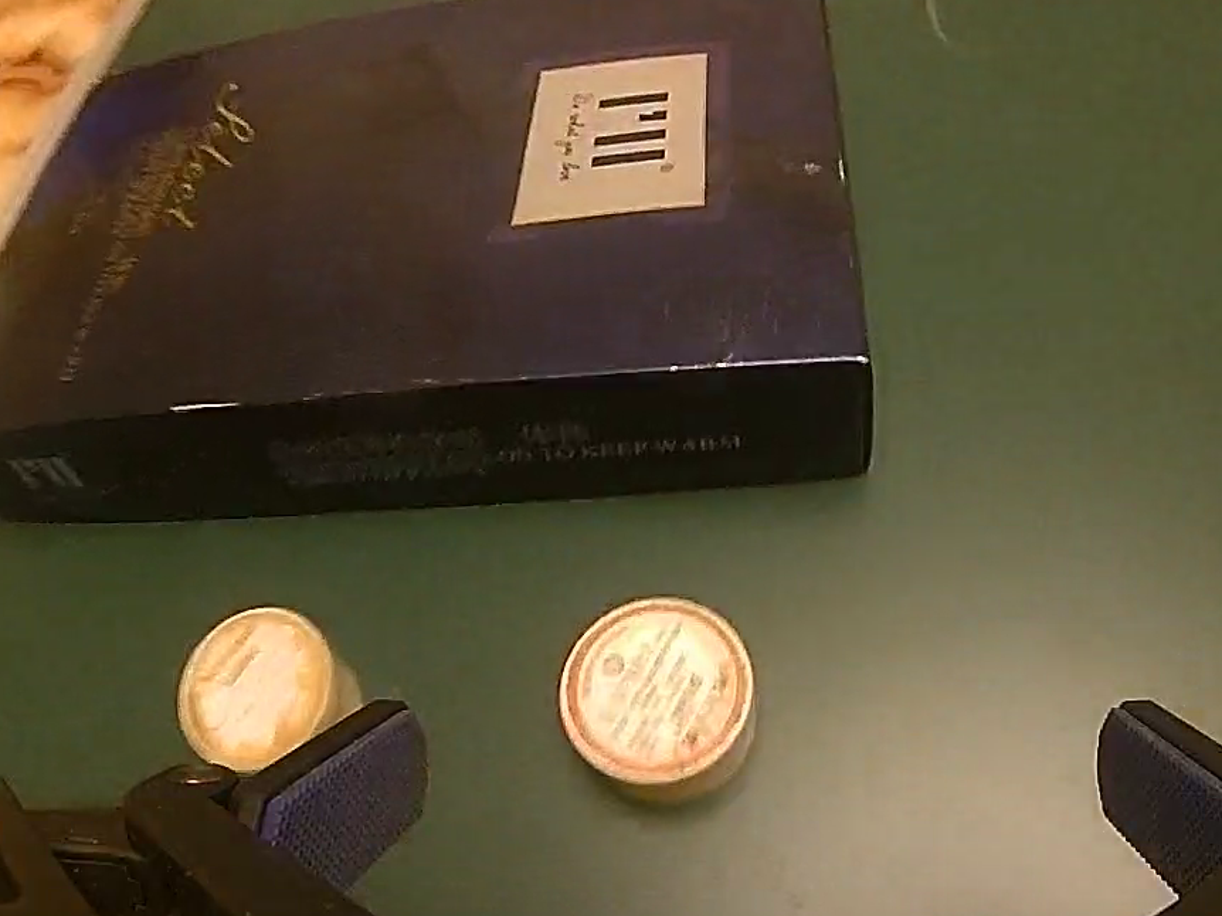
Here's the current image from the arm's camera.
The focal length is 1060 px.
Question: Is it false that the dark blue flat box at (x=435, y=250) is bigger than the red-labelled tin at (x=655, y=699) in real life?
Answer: no

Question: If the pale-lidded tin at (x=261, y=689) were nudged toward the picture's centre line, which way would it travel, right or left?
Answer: right

